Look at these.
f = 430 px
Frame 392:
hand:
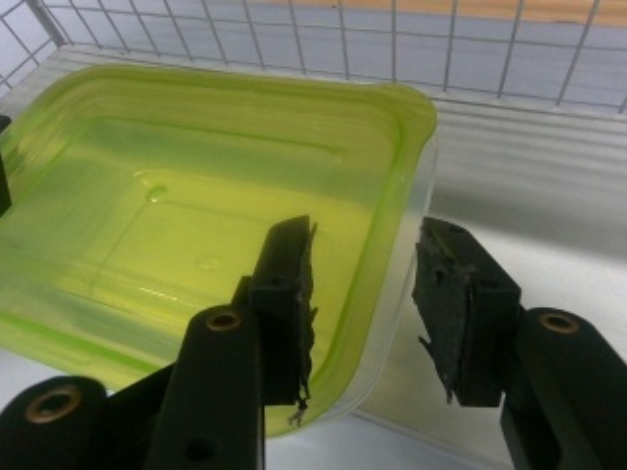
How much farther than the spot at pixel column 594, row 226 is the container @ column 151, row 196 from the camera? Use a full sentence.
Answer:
Relative to the spot at pixel column 594, row 226, the container @ column 151, row 196 is further back by 23 mm.
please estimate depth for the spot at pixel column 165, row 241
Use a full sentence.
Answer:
The z-distance from the camera to the spot at pixel column 165, row 241 is 169 mm.
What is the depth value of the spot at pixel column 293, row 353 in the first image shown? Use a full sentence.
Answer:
The camera's distance to the spot at pixel column 293, row 353 in the first image shown comes out to 73 mm.
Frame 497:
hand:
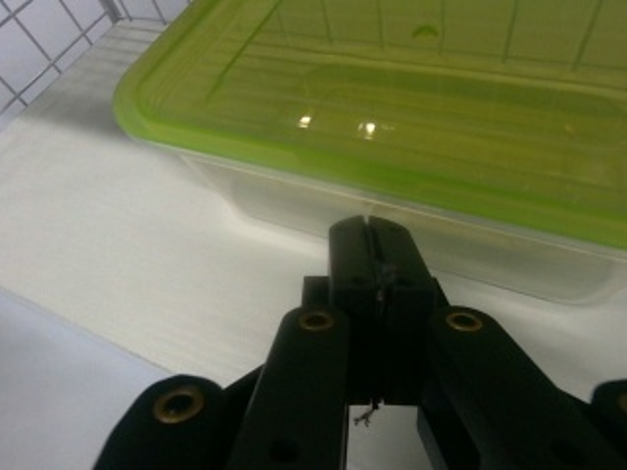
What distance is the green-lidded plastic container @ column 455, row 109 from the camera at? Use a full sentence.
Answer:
The depth of the green-lidded plastic container @ column 455, row 109 is 160 mm.
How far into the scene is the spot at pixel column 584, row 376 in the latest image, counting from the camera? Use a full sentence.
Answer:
The range from the camera to the spot at pixel column 584, row 376 in the latest image is 103 mm.
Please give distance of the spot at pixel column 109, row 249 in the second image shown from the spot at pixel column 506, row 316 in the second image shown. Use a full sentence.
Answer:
The estimated distance from the spot at pixel column 506, row 316 in the second image shown to the spot at pixel column 109, row 249 in the second image shown is 133 mm.
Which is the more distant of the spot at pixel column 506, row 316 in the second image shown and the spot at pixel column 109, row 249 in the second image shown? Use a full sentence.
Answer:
Between the spot at pixel column 506, row 316 in the second image shown and the spot at pixel column 109, row 249 in the second image shown, the greater distance from the camera belongs to the spot at pixel column 109, row 249 in the second image shown.
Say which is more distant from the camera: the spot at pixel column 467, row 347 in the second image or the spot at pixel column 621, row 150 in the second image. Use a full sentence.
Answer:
Comparing how far the spot at pixel column 467, row 347 in the second image and the spot at pixel column 621, row 150 in the second image are from the camera, the farther is the spot at pixel column 621, row 150 in the second image.
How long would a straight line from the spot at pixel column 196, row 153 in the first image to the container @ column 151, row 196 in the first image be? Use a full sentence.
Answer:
The distance of the spot at pixel column 196, row 153 in the first image from the container @ column 151, row 196 in the first image is about 26 mm.
